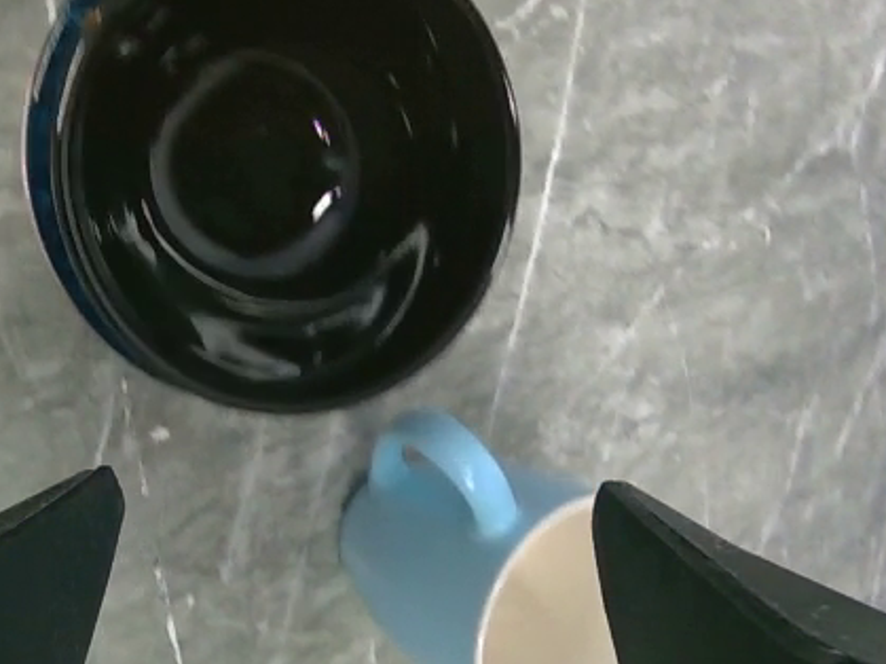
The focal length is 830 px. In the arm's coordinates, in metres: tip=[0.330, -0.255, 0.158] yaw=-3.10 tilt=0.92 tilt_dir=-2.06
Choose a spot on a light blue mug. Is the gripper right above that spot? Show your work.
Light blue mug: pixel (466, 546)
Going straight down, the gripper lands at: (126, 406)
Offset right in the picture ≈ 0.074 m
Offset up in the picture ≈ -0.036 m
Picture right, in the arm's axes = (cos(yaw), sin(yaw)) = (cos(-3.10), sin(-3.10)) = (-0.999, -0.042)
Picture up, in the arm's axes = (-sin(yaw), cos(yaw)) = (0.042, -0.999)
Move = offset right × picture right + offset up × picture up = 0.074 × (-0.999, -0.042) + (-0.036) × (0.042, -0.999) = (-0.075, 0.033) m
Target = tip + move = (0.330, -0.255) + (-0.075, 0.033) = (0.255, -0.222) m
Length of the move = √((-0.075)² + 0.033²) = 0.082 m
Lined up (within 0.02 m)? 0.082 ≥ 0.02, so no
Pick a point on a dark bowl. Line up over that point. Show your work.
Dark bowl: pixel (273, 149)
Going straight down, the gripper lands at: (126, 406)
Offset right in the picture ≈ 0.028 m
Offset up in the picture ≈ 0.076 m
Picture right, in the arm's axes = (cos(yaw), sin(yaw)) = (cos(-3.10), sin(-3.10)) = (-0.999, -0.042)
Picture up, in the arm's axes = (-sin(yaw), cos(yaw)) = (0.042, -0.999)
Move = offset right × picture right + offset up × picture up = 0.028 × (-0.999, -0.042) + 0.076 × (0.042, -0.999) = (-0.025, -0.077) m
Target = tip + move = (0.330, -0.255) + (-0.025, -0.077) = (0.305, -0.332) m
Length of the move = √((-0.025)² + (-0.077)²) = 0.081 m
Lined up to begin with (within 0.02 m)? 0.081 ≥ 0.02, so no
